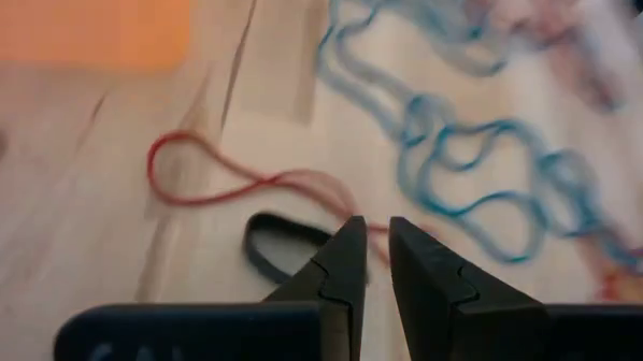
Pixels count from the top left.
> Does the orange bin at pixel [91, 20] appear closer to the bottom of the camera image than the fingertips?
No.
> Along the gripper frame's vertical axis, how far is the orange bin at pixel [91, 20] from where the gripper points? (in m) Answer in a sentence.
It's 0.067 m up.
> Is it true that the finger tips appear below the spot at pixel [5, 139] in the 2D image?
Yes.
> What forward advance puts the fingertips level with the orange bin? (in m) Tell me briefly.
Close to 0.095 m.
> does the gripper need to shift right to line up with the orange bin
No
